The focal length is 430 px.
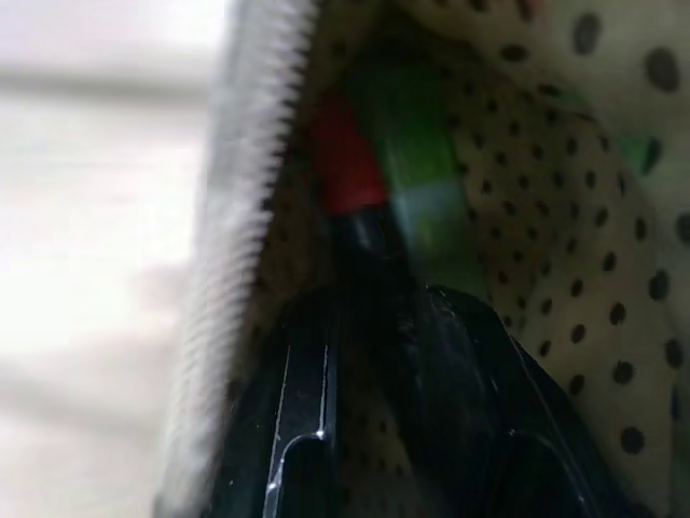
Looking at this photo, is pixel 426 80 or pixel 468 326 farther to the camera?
pixel 426 80

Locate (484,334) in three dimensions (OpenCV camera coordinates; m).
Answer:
(0.025, 0.013, 0.072)

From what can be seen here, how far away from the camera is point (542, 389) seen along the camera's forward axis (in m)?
0.064

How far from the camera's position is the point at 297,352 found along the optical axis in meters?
0.067

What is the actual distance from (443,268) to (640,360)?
47 mm

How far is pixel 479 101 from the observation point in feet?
0.328

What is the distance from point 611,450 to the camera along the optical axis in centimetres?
6.5

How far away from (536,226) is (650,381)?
1.81 inches

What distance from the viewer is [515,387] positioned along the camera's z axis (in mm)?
63

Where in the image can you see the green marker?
(415, 183)

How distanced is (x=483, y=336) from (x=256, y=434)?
0.130ft

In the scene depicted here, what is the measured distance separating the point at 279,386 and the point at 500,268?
7.0 centimetres

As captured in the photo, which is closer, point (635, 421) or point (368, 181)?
point (635, 421)

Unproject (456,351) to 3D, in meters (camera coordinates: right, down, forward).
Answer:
(0.019, 0.015, 0.070)

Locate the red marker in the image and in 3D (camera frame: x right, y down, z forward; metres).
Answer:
(347, 174), at (0.002, -0.020, 0.101)

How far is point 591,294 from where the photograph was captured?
8.3 cm

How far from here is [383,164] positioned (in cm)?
10.2

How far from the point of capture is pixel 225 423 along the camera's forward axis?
0.065 metres
